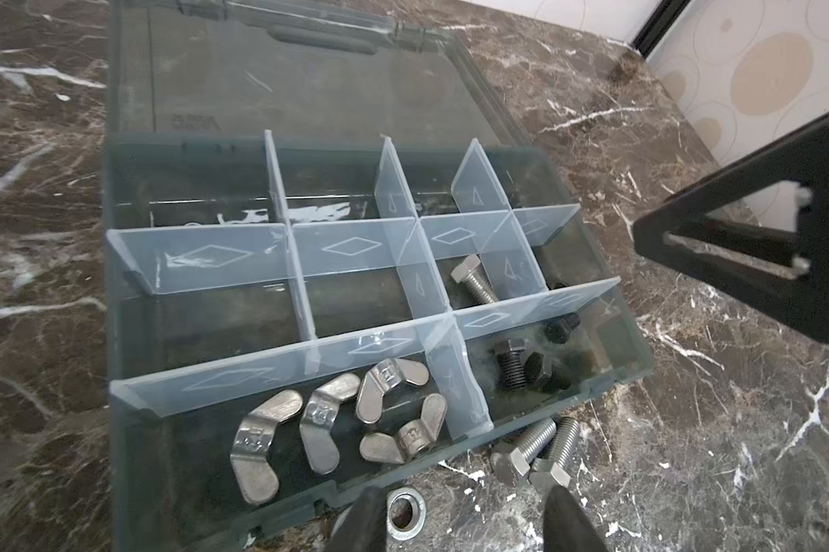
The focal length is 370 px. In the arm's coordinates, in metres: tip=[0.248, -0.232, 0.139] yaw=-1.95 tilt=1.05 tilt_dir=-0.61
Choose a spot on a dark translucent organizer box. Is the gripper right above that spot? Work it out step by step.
Dark translucent organizer box: at (131, 484)
Going straight down, the gripper lands at: (370, 526)
Offset right in the picture ≈ -0.099 m
Offset up in the picture ≈ 0.011 m
Picture right, in the arm's axes = (cos(yaw), sin(yaw)) = (cos(-1.95), sin(-1.95)) = (-0.370, -0.929)
Picture up, in the arm's axes = (-sin(yaw), cos(yaw)) = (0.929, -0.370)
Move = offset right × picture right + offset up × picture up = -0.099 × (-0.370, -0.929) + 0.011 × (0.929, -0.370) = (0.047, 0.088) m
Target = tip + move = (0.248, -0.232) + (0.047, 0.088) = (0.295, -0.144) m
Length of the move = √(0.047² + 0.088²) = 0.100 m
Lined up (within 0.02 m)? 0.100 ≥ 0.02, so no
